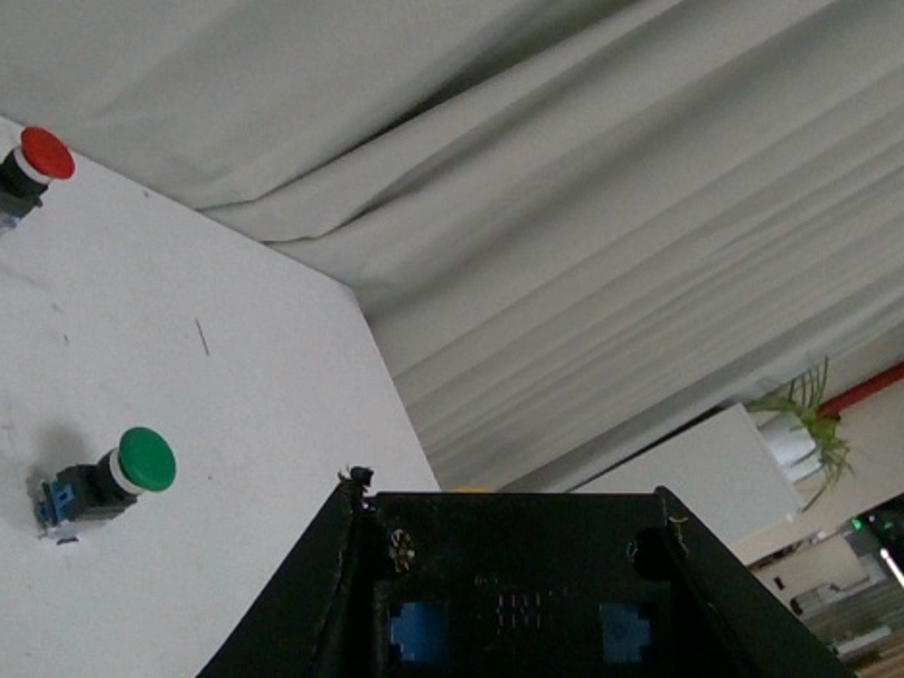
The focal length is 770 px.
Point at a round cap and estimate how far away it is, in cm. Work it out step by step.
Position in the image: (145, 455)
Opposite edges: (146, 428), (146, 488)
Apparent size = 488 - 428 = 60 px
Actual size ≈ 3.3 cm
Depth = focal length · actual size / apparent size = 770 · 3.3 / 60 = 42.4 cm
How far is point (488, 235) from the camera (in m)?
0.992
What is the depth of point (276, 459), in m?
0.675
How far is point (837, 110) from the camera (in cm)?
99.6
